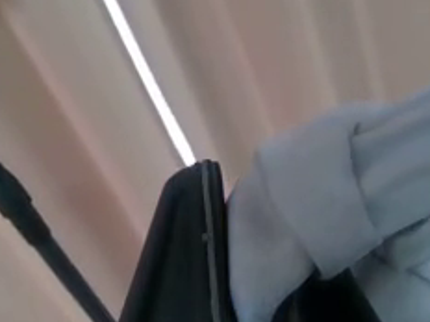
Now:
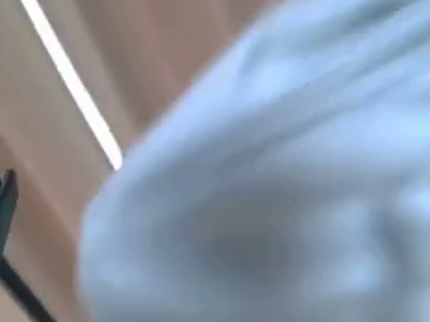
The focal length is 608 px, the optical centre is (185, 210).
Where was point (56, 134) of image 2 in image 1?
[135, 137]
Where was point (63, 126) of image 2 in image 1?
[142, 130]
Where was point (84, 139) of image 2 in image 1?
[162, 144]
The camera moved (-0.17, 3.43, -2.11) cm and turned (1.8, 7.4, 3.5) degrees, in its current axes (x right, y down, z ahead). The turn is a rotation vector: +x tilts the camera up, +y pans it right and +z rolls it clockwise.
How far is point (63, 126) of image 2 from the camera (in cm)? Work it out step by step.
Match in image 1: (142, 130)
Lens distortion: small
Corrected for the turn = (142, 130) rotated by (-1.8, -7.4, -3.5) degrees = (58, 153)
Disparity in y = 153 − 126 = 27 px
Pixels from centre = 153 − 210 = -57 px
Depth = (focal length × move down − pixels from centre × move ahead) / disparity = (608 × 3.43 − (-57) × (-2.11)) / 27 = (2085.44 − 120.27) / 27 = 1965.17 / 27 = 72.8 cm
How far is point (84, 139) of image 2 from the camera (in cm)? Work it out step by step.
Match in image 1: (162, 144)
Lens distortion: small
Corrected for the turn = (162, 144) rotated by (-1.8, -7.4, -3.5) degrees = (79, 166)
Disparity in y = 166 − 139 = 27 px
Pixels from centre = 166 − 210 = -44 px
Depth = (focal length × move down − pixels from centre × move ahead) / disparity = (608 × 3.43 − (-44) × (-2.11)) / 27 = (2085.44 − 92.84) / 27 = 1992.6 / 27 = 73.8 cm
